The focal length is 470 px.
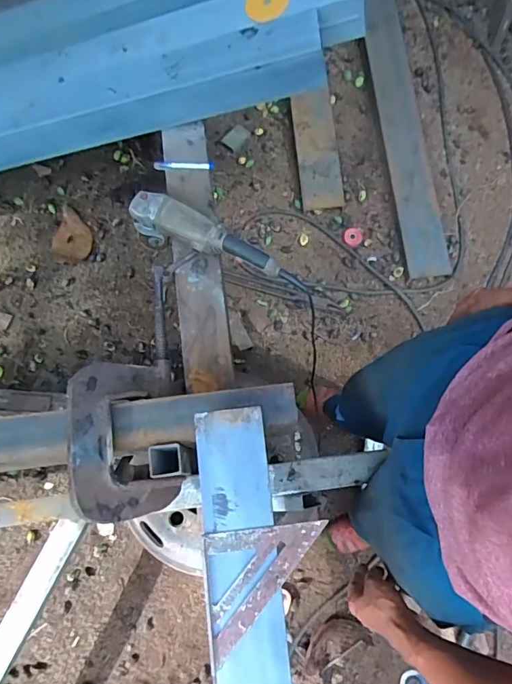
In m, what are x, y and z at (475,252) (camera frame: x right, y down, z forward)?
(0.702, -0.283, 1.512)

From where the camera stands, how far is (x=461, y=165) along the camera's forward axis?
63.35 inches

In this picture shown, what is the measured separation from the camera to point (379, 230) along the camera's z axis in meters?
1.553

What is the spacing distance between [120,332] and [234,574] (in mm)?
991

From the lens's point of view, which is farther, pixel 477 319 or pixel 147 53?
pixel 147 53

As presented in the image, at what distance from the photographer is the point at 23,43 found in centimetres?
122.5

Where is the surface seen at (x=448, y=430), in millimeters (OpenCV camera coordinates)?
(170, 79, 409)

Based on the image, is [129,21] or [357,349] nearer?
[129,21]

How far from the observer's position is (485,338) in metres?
0.526

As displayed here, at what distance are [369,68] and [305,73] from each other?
89.3 cm

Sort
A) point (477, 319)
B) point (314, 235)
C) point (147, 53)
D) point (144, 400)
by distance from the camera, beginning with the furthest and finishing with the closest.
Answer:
point (314, 235)
point (147, 53)
point (144, 400)
point (477, 319)

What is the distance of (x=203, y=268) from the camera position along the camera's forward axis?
40.23 inches

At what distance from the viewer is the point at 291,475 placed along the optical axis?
871 millimetres

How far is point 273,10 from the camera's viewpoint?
1008 millimetres

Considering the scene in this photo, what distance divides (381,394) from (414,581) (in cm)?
34.7

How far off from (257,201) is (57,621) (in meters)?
1.367

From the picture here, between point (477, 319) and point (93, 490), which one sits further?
point (93, 490)

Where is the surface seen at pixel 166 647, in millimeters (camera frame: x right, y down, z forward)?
(-240, 818, 1236)

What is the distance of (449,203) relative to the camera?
1.568m

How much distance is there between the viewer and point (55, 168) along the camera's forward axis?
1641mm

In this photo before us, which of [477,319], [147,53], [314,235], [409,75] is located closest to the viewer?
[477,319]

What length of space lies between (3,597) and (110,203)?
1.201 meters

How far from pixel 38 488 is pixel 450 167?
1.643m
